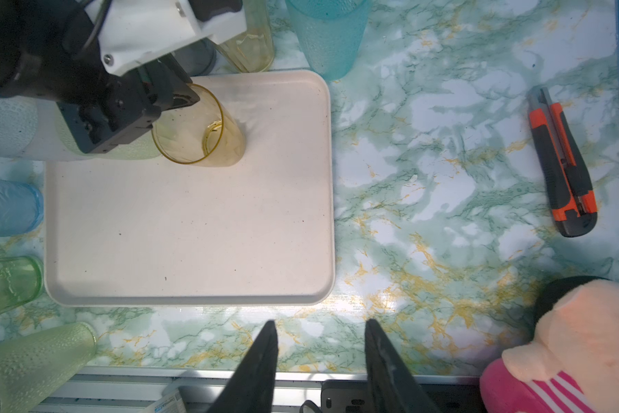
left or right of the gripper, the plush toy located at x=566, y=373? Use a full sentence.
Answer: With the gripper as reference, the plush toy located at x=566, y=373 sits to the right.
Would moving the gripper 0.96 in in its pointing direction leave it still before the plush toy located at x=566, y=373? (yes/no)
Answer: yes
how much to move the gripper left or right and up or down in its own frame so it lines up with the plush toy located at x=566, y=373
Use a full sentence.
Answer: The alignment correction needed for the plush toy located at x=566, y=373 in the gripper's own frame is 9.1 in right and 5.7 in down.
